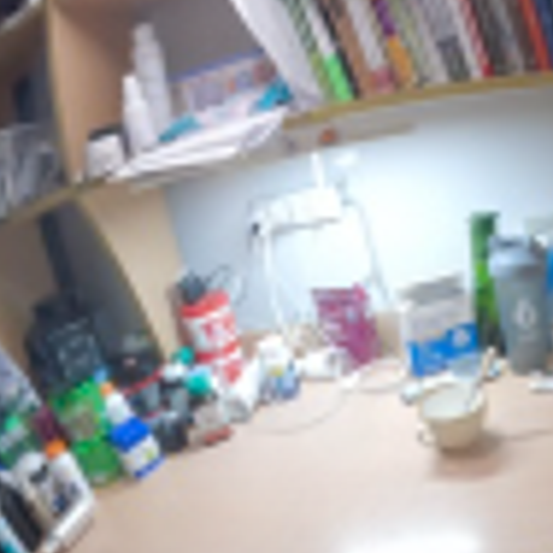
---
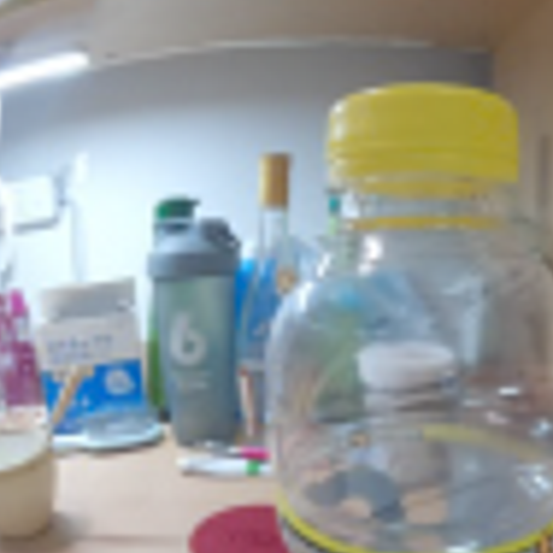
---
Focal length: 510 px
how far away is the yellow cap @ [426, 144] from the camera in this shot Its depth is about 0.081 m.
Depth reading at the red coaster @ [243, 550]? Around 0.315 m.
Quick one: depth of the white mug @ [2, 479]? The depth is 0.308 m.
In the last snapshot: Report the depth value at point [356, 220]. 0.090 m from the camera.
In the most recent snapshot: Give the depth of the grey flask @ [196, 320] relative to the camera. 0.493 m or so.
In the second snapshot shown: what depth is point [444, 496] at It's 0.069 m away.
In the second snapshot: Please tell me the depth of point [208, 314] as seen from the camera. It's 0.496 m away.
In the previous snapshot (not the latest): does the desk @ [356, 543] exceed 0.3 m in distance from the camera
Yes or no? Yes.
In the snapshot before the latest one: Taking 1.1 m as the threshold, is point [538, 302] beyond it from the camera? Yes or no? No.
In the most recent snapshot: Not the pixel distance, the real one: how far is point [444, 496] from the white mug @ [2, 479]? I get 0.346 m.
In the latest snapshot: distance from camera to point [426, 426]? Its depth is about 0.071 m.
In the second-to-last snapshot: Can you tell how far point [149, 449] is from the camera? Estimated at 0.814 m.
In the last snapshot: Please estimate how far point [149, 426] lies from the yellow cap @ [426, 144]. Roughly 0.528 m in a straight line.
